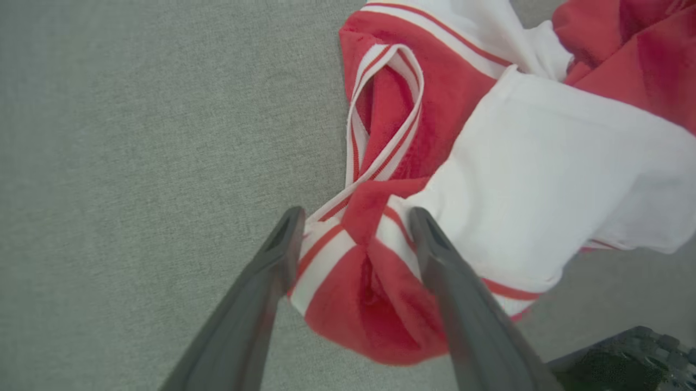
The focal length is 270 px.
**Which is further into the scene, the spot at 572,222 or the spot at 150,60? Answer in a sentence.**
That's the spot at 150,60.

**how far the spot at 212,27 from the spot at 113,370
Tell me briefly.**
Around 23 cm, point to point.

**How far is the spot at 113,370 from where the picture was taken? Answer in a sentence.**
It's about 15 cm away.

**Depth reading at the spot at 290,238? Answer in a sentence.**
The spot at 290,238 sits about 9 cm away.

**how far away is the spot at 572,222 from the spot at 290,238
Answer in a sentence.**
My estimate is 12 cm.

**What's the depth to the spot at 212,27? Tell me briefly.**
About 18 cm.

